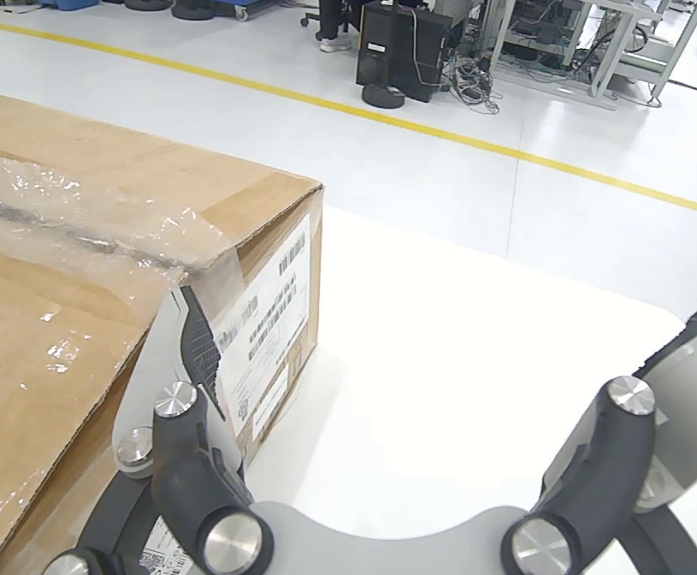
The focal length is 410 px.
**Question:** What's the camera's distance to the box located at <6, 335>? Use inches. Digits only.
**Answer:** 6.3

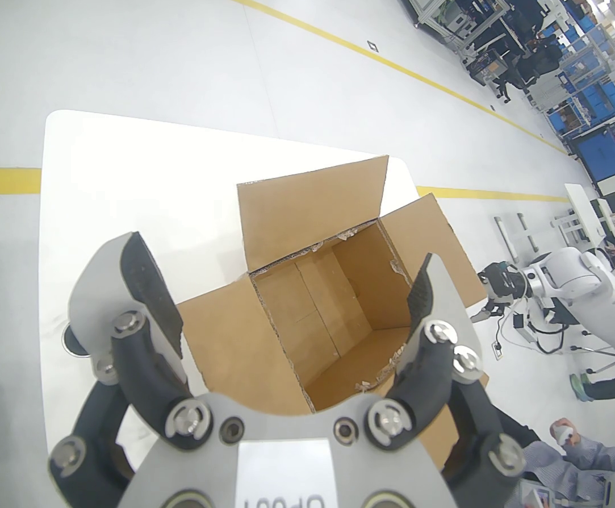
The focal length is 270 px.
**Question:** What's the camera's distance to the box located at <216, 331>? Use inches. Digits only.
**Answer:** 12.4

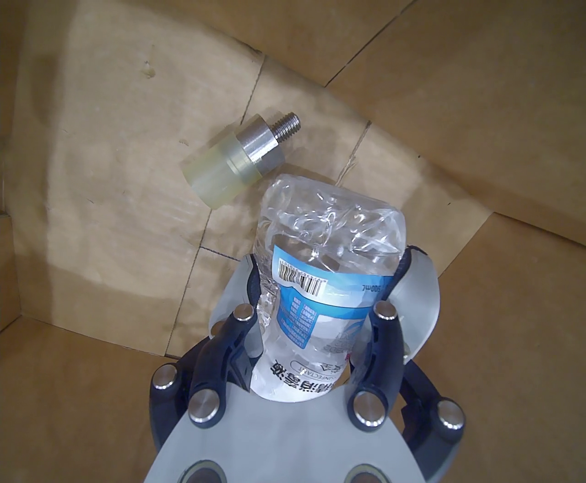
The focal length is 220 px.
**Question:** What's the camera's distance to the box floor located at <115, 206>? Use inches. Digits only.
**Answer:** 5.1

